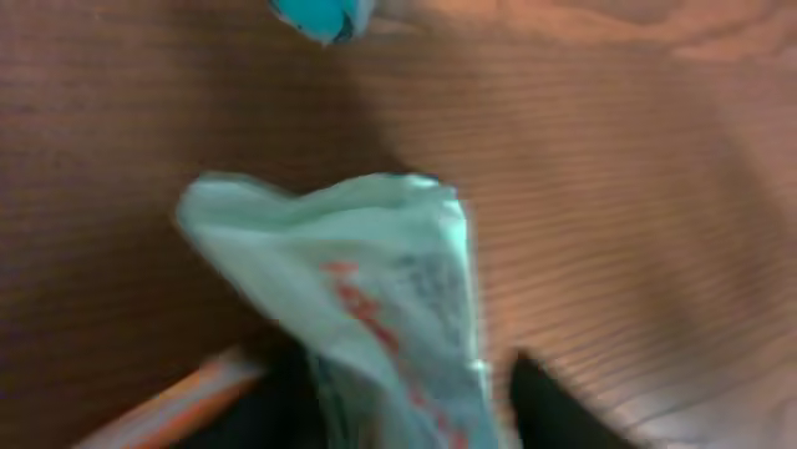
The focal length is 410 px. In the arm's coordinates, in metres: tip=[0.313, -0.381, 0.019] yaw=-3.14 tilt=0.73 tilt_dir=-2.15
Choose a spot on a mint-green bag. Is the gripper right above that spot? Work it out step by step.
Mint-green bag: at (344, 257)
Where the gripper would land: (397, 368)
Error right in the picture ≈ -0.014 m
Error up in the picture ≈ 0.025 m
Picture right, in the arm's axes = (cos(yaw), sin(yaw)) = (cos(-3.14), sin(-3.14)) = (-1.000, -0.002)
Picture up, in the arm's axes = (-sin(yaw), cos(yaw)) = (0.002, -1.000)
Move = error right × picture right + error up × picture up = -0.014 × (-1.000, -0.002) + 0.025 × (0.002, -1.000) = (0.014, -0.025) m
Target = tip + move = (0.313, -0.381) + (0.014, -0.025) = (0.327, -0.406) m
Length of the move = √(0.014² + (-0.025)²) = 0.029 m
Lined up (within 0.02 m)? 0.029 ≥ 0.02, so no
